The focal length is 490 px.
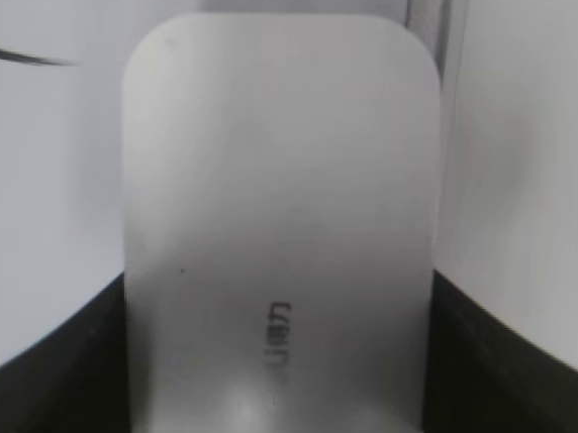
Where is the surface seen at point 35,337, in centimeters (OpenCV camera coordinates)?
(-9.1, 4.4, 18.0)

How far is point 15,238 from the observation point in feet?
0.572

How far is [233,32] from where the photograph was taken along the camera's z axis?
89mm

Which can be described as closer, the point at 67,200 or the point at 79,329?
the point at 79,329

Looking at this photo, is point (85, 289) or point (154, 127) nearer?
point (154, 127)

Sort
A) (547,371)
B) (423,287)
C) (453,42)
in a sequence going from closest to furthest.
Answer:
(547,371)
(423,287)
(453,42)

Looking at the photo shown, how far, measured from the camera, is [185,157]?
0.090 meters

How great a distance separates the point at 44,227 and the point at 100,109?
4.6 cm

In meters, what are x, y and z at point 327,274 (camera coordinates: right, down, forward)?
(0.007, 0.011, 0.094)

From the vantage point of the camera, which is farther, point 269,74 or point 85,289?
point 85,289

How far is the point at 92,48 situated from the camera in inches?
6.50

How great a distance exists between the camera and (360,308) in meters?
0.095

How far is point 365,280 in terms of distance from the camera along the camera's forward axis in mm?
94

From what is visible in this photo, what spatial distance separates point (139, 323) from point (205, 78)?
0.048 meters

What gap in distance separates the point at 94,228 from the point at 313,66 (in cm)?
11.7

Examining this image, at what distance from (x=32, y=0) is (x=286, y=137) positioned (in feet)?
0.413

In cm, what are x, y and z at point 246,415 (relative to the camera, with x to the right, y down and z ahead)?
(-0.8, 3.8, 9.6)

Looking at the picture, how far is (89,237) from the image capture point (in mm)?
175

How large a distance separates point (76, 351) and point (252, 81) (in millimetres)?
55

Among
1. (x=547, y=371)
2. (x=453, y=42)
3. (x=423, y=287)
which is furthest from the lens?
(x=453, y=42)

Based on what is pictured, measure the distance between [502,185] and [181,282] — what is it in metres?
0.132

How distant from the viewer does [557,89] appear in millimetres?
176

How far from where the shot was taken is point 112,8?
0.536 feet
